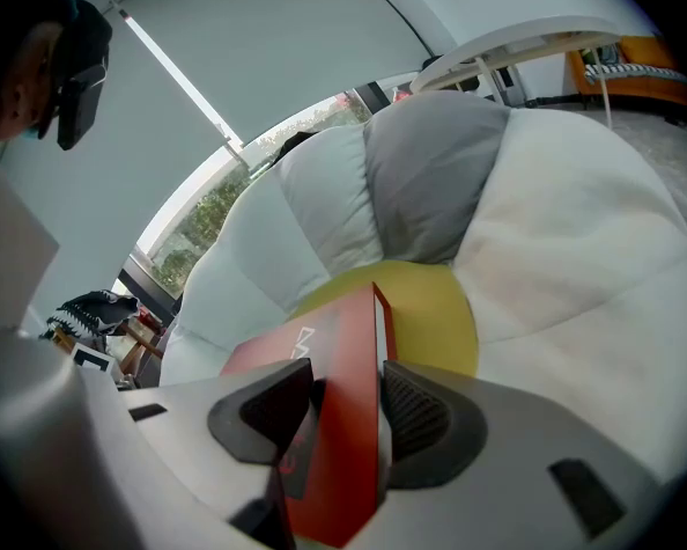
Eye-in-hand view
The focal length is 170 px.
Question: Give me the depth of the grey cushion at column 433, row 171. Measure in mm. A rough figure will do. Don't use digits.
Answer: One hundred eighty-four millimetres.

Question: What depth does the camera see the surface at column 475, row 356 at (mm)? A rough figure will do. Don't use digits.
Answer: One hundred two millimetres.

Question: Depth to the surface at column 468, row 152, please. Measure in mm. A rough figure will do. Don't use digits.
Answer: One hundred fifty-six millimetres.

